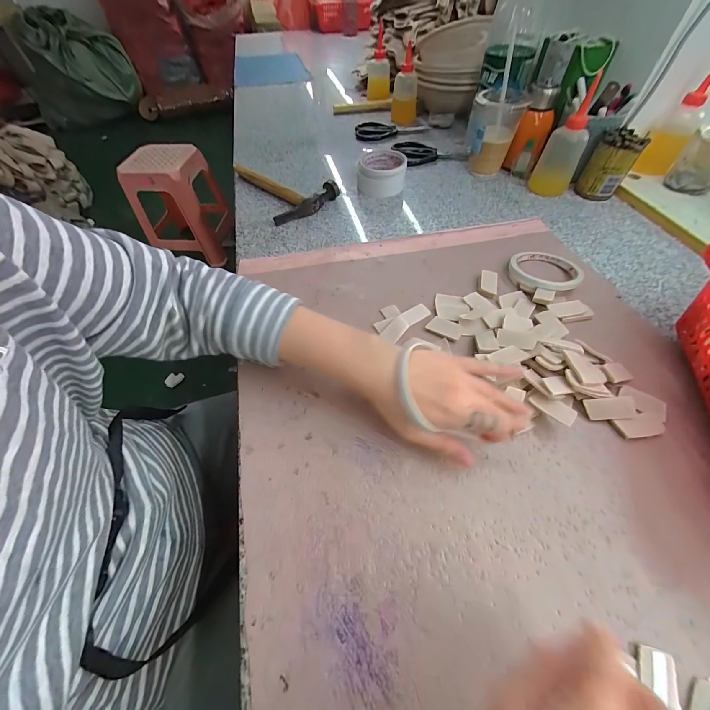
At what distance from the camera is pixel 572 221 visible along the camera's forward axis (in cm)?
51.5

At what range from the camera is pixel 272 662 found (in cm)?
22.5

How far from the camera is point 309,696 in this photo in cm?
21.4

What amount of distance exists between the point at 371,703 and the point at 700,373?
43.3 cm

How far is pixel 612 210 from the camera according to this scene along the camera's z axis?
52.9 cm

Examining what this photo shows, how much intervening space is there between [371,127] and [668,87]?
1.916 ft

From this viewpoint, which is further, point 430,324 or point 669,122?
point 669,122

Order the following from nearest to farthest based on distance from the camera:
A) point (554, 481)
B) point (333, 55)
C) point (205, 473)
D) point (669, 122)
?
point (554, 481), point (205, 473), point (669, 122), point (333, 55)

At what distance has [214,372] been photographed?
4.160ft

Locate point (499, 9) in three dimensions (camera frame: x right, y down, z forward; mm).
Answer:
(274, -656, 576)

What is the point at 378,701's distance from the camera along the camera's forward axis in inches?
8.36

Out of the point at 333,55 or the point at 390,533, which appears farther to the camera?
the point at 333,55

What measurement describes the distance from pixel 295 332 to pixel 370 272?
205 mm

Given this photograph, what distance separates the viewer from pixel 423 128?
30.63 inches

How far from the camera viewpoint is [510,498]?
0.283 m

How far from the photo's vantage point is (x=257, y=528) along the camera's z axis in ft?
0.909

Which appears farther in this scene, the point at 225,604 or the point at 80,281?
the point at 225,604

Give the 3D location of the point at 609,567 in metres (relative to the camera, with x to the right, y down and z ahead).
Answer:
(0.211, 0.176, 0.251)

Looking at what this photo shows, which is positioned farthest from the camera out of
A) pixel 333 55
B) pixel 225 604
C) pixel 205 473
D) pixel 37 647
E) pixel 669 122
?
pixel 333 55

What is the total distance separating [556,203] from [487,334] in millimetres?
363

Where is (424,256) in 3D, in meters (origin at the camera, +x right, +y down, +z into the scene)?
(0.110, -0.155, 0.479)

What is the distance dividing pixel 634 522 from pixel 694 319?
9.12 inches

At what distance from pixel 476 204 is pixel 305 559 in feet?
1.964
